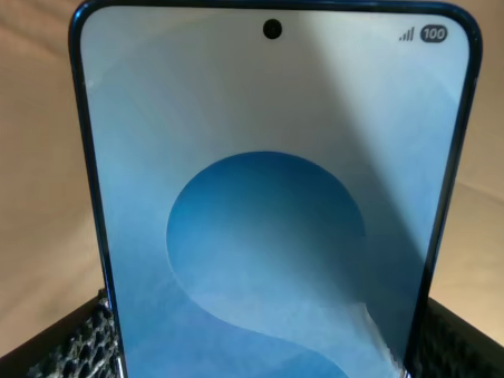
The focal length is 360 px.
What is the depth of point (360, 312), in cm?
8.7
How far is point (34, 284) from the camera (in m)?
0.292
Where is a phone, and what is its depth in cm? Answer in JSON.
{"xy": [274, 107], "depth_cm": 7.1}
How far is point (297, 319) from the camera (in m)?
0.088
